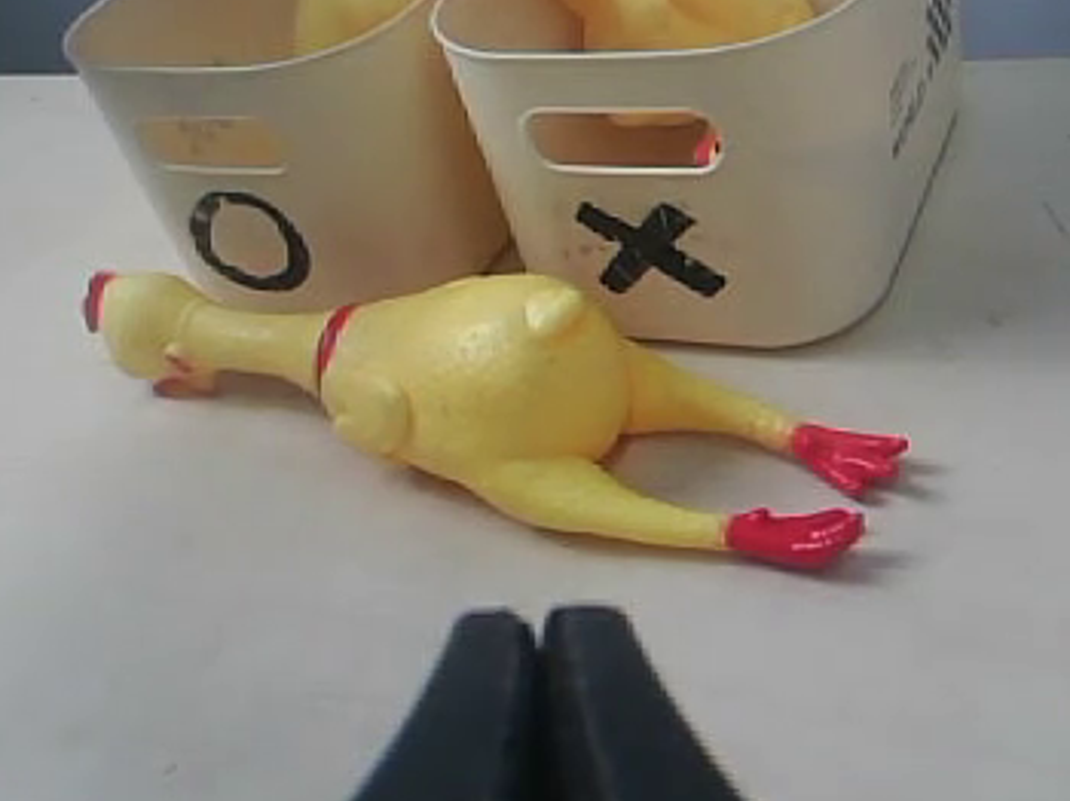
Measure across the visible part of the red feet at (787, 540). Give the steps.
Physical span ≈ 4.4 cm
Edge pixels: (729, 543), (860, 538)
Apparent span = sqrt((860 - 729)^2 + (543 - 538)^2) = 131 px
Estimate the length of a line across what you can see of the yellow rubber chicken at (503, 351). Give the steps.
Physical span ≈ 8.1 cm
Edge pixels: (457, 482), (530, 277)
Apparent span = sqrt((530 - 457)^2 + (482 - 277)^2) = 218 px
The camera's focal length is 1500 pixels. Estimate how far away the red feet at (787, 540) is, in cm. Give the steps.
Distance from the camera = focal length * physical span / apparent span = 1500 * 4.4 / 131 = 50.4 cm
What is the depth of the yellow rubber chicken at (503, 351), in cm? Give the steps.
Distance from the camera = focal length * physical span / apparent span = 1500 * 8.1 / 218 = 55.7 cm
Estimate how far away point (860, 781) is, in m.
0.439
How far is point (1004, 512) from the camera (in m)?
0.509
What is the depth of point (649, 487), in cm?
56.0
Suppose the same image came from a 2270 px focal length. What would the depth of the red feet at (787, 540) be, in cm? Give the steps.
Distance from the camera = focal length * physical span / apparent span = 2270 * 4.4 / 131 = 76.2 cm
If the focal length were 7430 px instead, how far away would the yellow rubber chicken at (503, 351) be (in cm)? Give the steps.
Distance from the camera = focal length * physical span / apparent span = 7430 * 8.1 / 218 = 276.1 cm
